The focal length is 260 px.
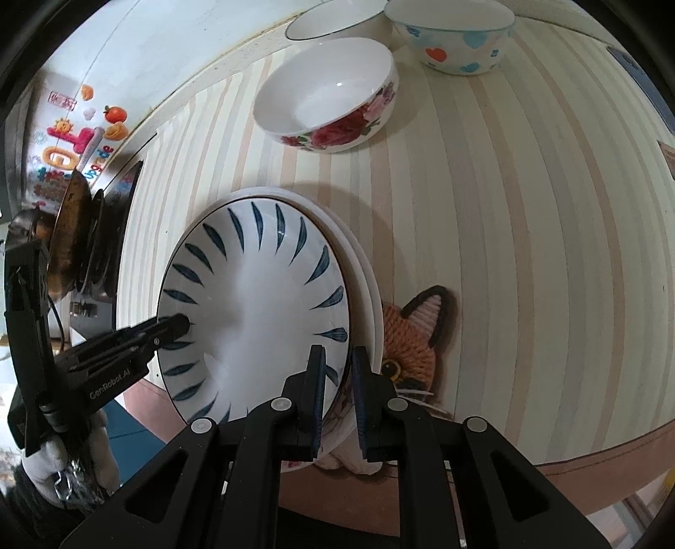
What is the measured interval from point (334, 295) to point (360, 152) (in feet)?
0.390

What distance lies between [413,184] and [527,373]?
0.496 ft

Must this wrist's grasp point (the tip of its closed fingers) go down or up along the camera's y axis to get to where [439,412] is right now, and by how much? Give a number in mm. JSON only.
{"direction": "down", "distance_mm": 46}

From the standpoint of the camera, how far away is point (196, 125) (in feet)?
1.000

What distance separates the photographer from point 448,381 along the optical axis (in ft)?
0.484

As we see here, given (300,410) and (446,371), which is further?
(446,371)

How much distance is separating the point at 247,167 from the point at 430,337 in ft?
0.744

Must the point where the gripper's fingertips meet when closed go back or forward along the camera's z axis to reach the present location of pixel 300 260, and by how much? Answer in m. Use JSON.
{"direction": "forward", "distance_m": 0.035}

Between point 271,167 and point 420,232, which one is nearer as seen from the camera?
point 420,232

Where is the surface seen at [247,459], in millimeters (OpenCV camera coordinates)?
(-22, 43, 52)

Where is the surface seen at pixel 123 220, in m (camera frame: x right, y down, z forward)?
(-0.423, -0.132, 0.382)

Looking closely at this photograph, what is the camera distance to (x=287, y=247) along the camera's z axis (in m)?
0.168

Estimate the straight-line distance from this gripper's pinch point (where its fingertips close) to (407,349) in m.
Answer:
0.053

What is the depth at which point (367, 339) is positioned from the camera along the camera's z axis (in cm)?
13.0

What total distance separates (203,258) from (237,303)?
1.89 inches

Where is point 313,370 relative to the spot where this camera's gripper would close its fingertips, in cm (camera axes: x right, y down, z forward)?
(-1.0, -0.3, -3.1)

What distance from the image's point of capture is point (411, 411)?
7.3cm

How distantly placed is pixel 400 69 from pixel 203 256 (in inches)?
9.84

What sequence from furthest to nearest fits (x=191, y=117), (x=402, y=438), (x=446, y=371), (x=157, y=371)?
(x=191, y=117) > (x=157, y=371) > (x=446, y=371) > (x=402, y=438)

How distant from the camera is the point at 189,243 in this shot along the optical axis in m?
0.187

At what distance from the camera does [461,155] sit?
0.156 metres

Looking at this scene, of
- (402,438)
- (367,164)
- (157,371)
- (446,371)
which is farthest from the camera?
(157,371)

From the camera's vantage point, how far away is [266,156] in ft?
0.739

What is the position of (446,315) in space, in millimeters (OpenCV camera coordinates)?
(70, 18, 152)

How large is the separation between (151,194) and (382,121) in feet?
1.264

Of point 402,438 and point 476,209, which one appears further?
point 476,209

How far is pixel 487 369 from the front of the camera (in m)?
0.139
